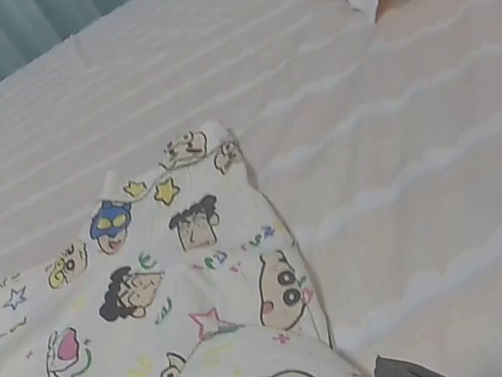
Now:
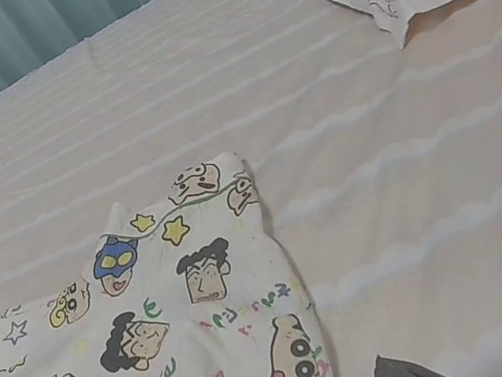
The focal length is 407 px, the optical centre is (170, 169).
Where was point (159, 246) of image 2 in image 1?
[152, 207]
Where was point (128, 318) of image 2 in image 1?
[125, 271]
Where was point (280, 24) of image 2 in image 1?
[260, 10]
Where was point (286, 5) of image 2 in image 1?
out of view
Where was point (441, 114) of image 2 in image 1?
[409, 76]
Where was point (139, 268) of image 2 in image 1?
[133, 227]
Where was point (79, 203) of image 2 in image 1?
[73, 179]
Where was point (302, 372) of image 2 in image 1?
[289, 299]
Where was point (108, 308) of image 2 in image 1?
[105, 265]
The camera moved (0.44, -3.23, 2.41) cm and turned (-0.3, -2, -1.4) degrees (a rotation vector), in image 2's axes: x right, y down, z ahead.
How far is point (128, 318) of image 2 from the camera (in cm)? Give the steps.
Same point in image 1: (125, 271)
Lens distortion: too large to triangulate
Depth by eye: about 29.0 cm
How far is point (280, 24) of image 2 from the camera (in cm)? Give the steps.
Same point in image 1: (260, 10)
Lens distortion: too large to triangulate
Depth by eye: about 55.5 cm
